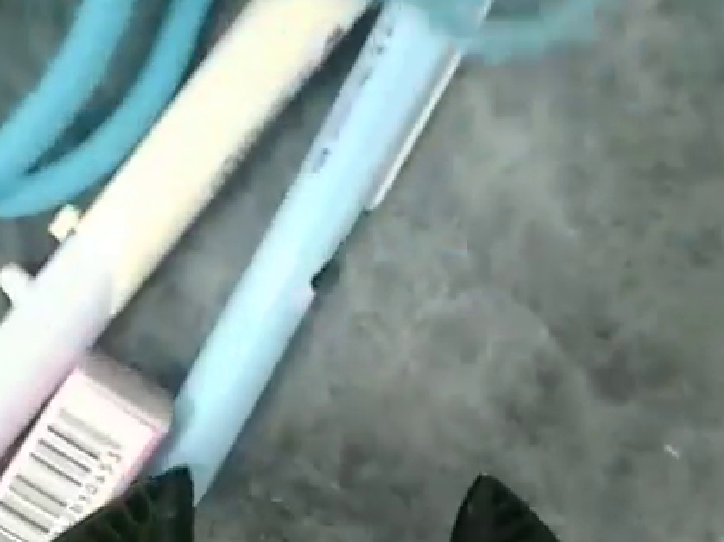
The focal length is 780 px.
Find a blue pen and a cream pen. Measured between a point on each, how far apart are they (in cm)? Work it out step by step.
Blue pen: pixel (287, 249), depth ≈ 11.0 cm
Cream pen: pixel (88, 266), depth ≈ 10.8 cm
Offset in the image plane ≈ 2.8 cm
Depth offset = 11.0 − 10.8 = 0.2 cm
Straight-line distance = √(offset in the image plane² + depth offset²) = √(2.8² + 0.2²) = 2.8 cm
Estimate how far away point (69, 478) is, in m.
0.111
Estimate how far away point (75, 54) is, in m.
0.099
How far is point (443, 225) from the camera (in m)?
0.117
